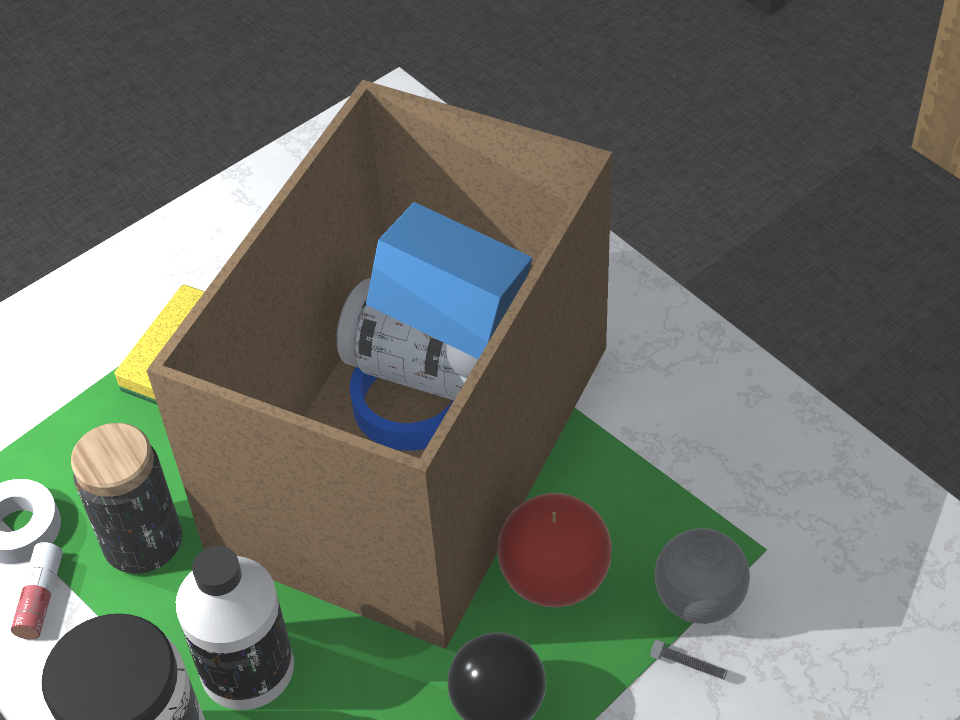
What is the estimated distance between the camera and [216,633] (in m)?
1.069

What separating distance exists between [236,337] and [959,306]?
4.300 ft

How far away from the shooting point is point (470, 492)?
110.2cm

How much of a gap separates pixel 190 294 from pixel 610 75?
1271mm

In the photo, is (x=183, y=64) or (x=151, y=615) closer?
(x=151, y=615)

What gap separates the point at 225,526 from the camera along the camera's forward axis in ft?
3.862

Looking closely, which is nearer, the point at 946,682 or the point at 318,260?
the point at 946,682

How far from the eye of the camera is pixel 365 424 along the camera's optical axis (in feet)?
4.174

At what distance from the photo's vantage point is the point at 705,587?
44.32 inches

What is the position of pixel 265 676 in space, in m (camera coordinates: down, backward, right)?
(0.216, -1.121, -0.146)

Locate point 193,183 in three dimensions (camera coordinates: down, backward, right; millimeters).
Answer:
(-256, -2381, -415)

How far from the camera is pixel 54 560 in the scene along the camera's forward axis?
120.9cm

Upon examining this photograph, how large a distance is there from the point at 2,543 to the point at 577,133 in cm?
137.8

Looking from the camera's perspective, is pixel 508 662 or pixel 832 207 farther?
pixel 832 207

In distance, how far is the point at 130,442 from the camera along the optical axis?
45.24 inches

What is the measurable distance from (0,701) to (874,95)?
1701mm

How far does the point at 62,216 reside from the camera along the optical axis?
2.349 m

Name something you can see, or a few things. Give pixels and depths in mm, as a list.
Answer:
- bolt (685,660): 1146 mm
- jar (126,497): 1142 mm
